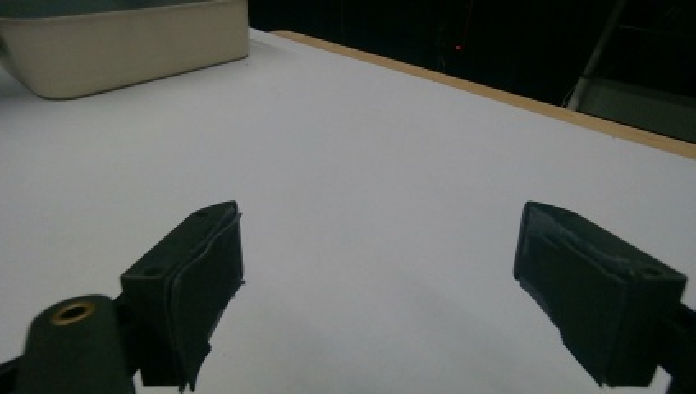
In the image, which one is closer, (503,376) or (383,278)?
(503,376)

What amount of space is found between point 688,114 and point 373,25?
124.8 cm

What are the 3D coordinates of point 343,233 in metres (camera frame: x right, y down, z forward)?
(-0.002, 0.022, 0.210)

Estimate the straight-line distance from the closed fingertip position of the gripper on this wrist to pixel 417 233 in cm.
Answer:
10.9

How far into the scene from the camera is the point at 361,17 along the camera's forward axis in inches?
60.49

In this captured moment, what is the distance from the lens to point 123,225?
207mm

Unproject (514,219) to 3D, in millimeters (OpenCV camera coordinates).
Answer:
(110, 15, 233)

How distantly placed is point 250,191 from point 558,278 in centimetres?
19.7

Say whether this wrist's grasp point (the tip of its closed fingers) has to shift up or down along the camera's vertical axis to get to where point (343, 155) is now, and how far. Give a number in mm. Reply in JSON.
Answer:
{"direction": "up", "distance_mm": 40}

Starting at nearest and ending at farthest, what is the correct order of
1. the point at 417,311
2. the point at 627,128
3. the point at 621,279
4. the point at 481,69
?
1. the point at 621,279
2. the point at 417,311
3. the point at 627,128
4. the point at 481,69

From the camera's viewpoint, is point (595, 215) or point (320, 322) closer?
point (320, 322)

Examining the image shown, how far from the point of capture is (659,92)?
136.4 cm

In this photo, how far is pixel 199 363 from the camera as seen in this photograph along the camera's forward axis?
7.0 centimetres

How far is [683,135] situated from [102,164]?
182.0 cm

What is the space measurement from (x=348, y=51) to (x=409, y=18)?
1.117 meters

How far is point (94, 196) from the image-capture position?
228 mm

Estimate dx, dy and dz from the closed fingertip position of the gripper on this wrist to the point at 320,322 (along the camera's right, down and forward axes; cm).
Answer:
(-2.1, 5.1, 4.9)

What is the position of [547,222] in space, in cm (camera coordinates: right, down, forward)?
(4.7, 0.6, 8.3)

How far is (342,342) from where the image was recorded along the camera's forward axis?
15.5 cm

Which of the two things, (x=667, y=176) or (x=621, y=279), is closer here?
(x=621, y=279)

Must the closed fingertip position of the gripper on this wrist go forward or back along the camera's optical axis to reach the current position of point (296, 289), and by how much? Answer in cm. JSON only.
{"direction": "forward", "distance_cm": 6.3}

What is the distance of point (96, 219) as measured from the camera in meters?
0.210

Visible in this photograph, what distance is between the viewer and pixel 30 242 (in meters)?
0.194

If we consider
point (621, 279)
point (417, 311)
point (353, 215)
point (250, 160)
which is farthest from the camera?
point (250, 160)

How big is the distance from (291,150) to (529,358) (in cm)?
21.1

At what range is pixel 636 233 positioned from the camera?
23.1cm

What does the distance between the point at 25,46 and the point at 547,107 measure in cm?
55.3
